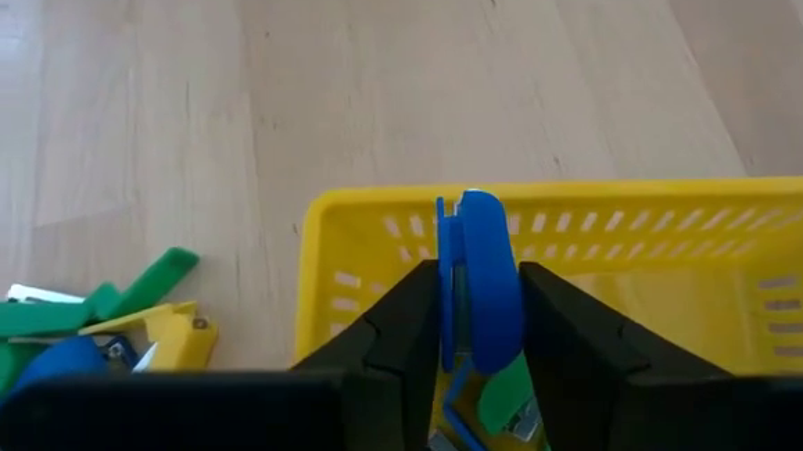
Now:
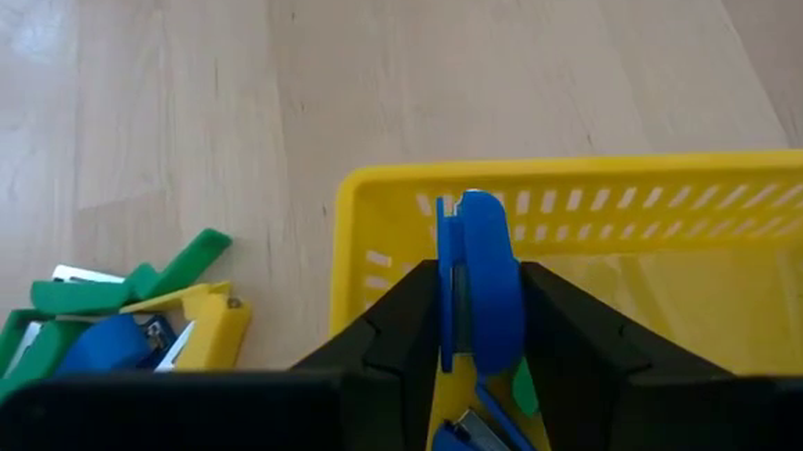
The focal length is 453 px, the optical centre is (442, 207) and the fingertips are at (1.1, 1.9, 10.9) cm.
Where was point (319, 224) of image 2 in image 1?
[289, 243]
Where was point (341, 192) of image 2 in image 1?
[310, 213]
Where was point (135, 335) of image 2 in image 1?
[94, 356]
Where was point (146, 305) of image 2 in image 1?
[107, 326]
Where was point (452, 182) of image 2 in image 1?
[421, 206]
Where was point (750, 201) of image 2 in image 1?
[707, 224]
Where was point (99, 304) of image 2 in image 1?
[56, 325]
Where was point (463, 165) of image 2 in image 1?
[432, 190]
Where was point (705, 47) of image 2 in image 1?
[666, 77]
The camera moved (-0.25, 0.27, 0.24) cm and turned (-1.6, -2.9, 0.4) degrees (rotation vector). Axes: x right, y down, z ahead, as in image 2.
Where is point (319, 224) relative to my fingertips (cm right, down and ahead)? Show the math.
Match in image 1: (289, 243)
Lens distortion: small
With the camera's turn undone = (289, 243) rotated by (1.6, 2.9, -0.4) degrees = (315, 231)
Parallax in y = 231 - 224 = 7 px, too small to triangulate
Depth by eye ≈ 17.8 cm
Right of the camera = (x - centre x) * depth / focal length = (319 - 442) * 17.8 / 453 = -4.8 cm
Down from the camera = (y - centre y) * depth / focal length = (224 - 207) * 17.8 / 453 = 0.7 cm
Offset = (right, down, depth) - fingertips = (-4.8, 0.7, 17.8) - (1.1, 1.9, 10.9) = (-5.9, -1.2, 6.9) cm
Would the fingertips close on that exact spot? no
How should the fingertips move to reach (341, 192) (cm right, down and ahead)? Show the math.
Match in image 1: (310, 213)
Lens distortion: small
With the camera's turn undone = (310, 213) rotated by (1.6, 2.9, -0.4) degrees = (335, 201)
Parallax in y = 201 - 192 = 9 px, too small to triangulate
Depth by eye ≈ 11.7 cm
Right of the camera = (x - centre x) * depth / focal length = (341 - 442) * 11.7 / 453 = -2.6 cm
Down from the camera = (y - centre y) * depth / focal length = (192 - 207) * 11.7 / 453 = -0.4 cm
Offset = (right, down, depth) - fingertips = (-2.6, -0.4, 11.7) - (1.1, 1.9, 10.9) = (-3.7, -2.3, 0.8) cm
Would the fingertips close on that exact spot? no
